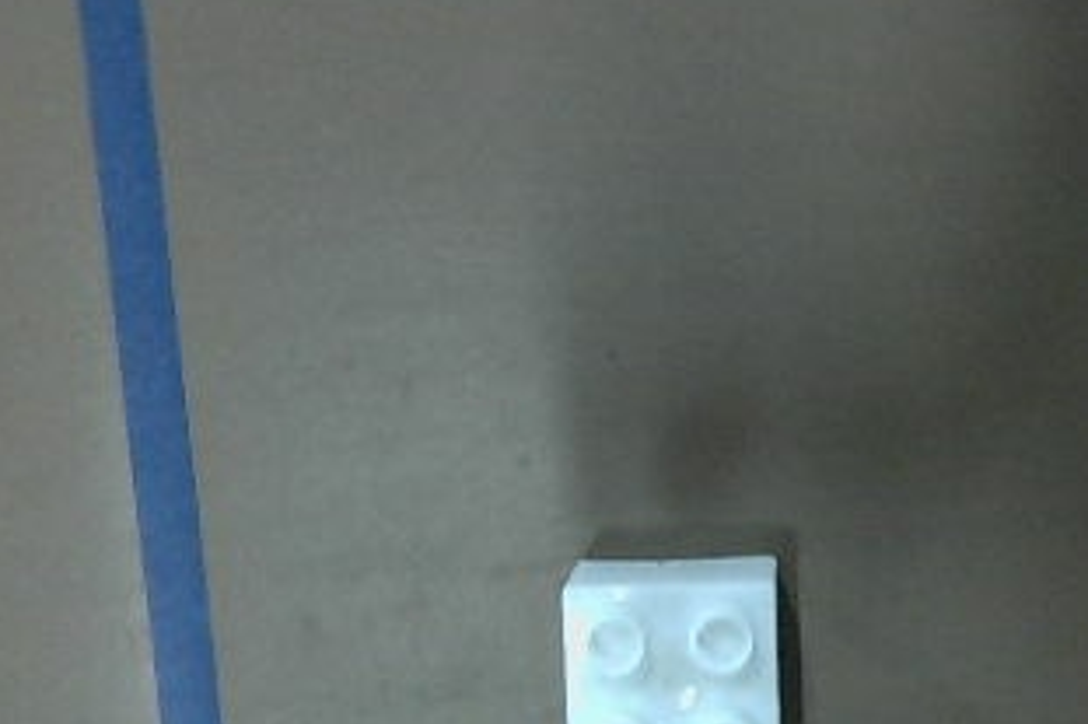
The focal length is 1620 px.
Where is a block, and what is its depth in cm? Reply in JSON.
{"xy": [666, 641], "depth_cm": 24.3}
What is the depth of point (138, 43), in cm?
25.3
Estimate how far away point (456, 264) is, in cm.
25.5
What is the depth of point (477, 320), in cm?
25.6
